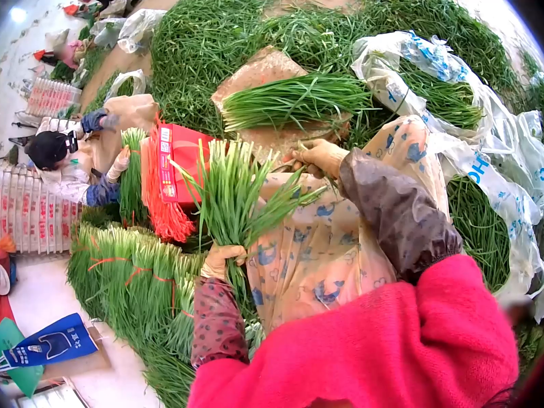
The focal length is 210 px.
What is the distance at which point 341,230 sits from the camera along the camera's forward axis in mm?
455

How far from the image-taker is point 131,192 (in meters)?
0.824

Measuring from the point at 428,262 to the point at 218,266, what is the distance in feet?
1.306

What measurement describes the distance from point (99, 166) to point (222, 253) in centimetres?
98.4

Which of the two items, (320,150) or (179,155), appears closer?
(320,150)

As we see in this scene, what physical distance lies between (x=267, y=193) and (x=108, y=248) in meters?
0.661

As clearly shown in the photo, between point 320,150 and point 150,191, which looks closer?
point 320,150

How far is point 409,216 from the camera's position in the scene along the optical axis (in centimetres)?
24.0

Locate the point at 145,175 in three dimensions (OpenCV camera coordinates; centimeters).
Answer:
(-43.8, -9.9, 62.1)

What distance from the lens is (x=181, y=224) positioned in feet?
2.005

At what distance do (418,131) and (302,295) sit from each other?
1.330ft

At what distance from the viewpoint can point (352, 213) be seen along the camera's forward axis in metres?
0.482

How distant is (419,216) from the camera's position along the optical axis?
0.775ft

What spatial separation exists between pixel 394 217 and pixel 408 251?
59 mm

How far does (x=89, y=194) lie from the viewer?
0.763m

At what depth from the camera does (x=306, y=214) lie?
1.847 feet

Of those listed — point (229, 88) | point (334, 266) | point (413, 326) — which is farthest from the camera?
point (229, 88)

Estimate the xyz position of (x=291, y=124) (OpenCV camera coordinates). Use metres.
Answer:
(0.060, -0.243, 0.602)

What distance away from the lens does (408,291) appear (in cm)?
19.9

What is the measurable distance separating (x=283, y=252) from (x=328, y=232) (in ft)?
0.369

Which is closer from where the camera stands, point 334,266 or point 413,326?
point 413,326

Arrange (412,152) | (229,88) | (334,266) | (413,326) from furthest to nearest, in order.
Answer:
(229,88) > (412,152) > (334,266) > (413,326)

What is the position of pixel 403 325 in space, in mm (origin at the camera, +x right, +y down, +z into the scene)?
(136, 123, 154)
